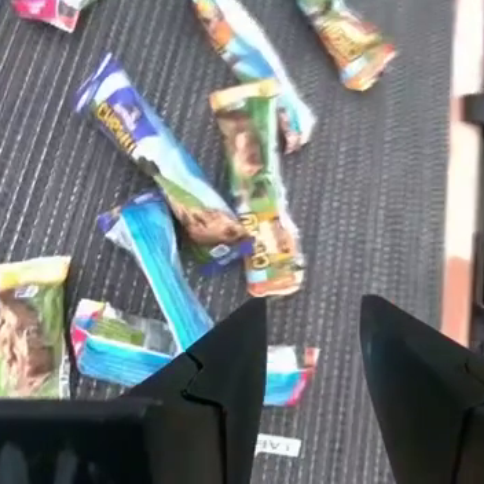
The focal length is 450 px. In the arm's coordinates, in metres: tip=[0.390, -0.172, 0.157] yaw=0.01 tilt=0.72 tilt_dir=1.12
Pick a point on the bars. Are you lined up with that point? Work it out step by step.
Bars: at (165, 266)
Going straight down, the gripper lands at: (194, 347)
Error right in the picture ≈ -0.023 m
Error up in the picture ≈ 0.039 m
Picture right, in the arm's axes = (cos(yaw), sin(yaw)) = (cos(0.01), sin(0.01)) = (1.000, 0.010)
Picture up, in the arm's axes = (-sin(yaw), cos(yaw)) = (-0.010, 1.000)
Move = error right × picture right + error up × picture up = -0.023 × (1.000, 0.010) + 0.039 × (-0.010, 1.000) = (-0.023, 0.039) m
New position = tip + move = (0.390, -0.172) + (-0.023, 0.039) = (0.367, -0.133) m
Distance to move = √((-0.023)² + 0.039²) = 0.045 m
Lined up (within 0.02 m)? 0.045 ≥ 0.02, so no
